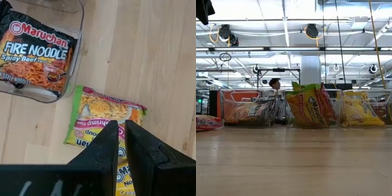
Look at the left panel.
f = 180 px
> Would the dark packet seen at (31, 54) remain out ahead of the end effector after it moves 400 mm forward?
no
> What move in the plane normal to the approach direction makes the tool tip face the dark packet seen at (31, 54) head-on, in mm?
139 mm to the left / 25 mm up
